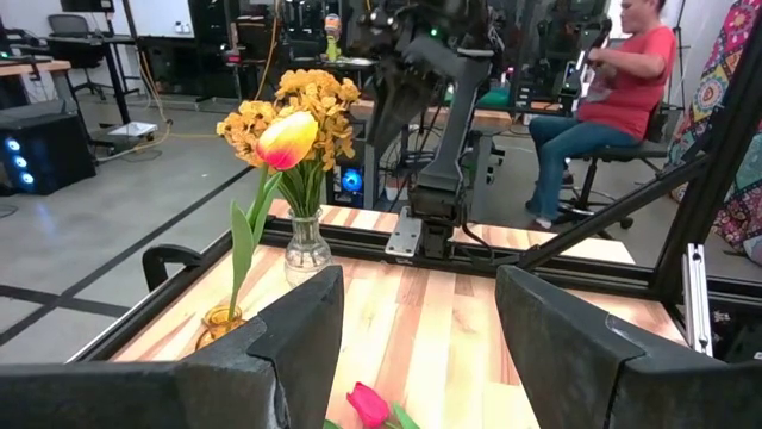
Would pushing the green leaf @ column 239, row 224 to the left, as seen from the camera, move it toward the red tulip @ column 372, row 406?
No
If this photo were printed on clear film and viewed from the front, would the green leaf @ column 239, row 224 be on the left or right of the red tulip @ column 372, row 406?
Left
